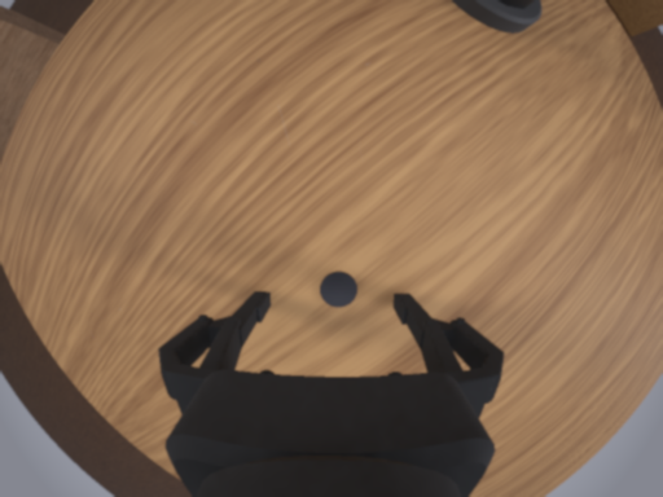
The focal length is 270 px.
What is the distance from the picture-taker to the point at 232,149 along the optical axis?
14.5 centimetres

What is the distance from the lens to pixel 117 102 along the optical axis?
5.31 inches

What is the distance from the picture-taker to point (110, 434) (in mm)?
1295

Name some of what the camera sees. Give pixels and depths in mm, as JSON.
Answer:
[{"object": "coin", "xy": [338, 289], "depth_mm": 160}]

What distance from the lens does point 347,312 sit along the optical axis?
16.5cm

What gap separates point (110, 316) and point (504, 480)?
50.6 centimetres

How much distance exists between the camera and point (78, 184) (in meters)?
0.15

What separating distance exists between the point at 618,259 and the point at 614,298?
0.04m

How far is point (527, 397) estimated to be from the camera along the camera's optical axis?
18.8 centimetres

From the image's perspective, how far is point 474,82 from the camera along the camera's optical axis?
0.14 m

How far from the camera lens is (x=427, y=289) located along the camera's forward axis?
163 mm

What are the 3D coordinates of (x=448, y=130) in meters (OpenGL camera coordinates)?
(0.071, 0.072, -0.144)

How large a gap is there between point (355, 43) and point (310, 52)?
0.093 feet

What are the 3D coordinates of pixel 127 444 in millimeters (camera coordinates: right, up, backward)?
(-1612, -1551, -1307)

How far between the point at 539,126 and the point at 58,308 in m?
0.45
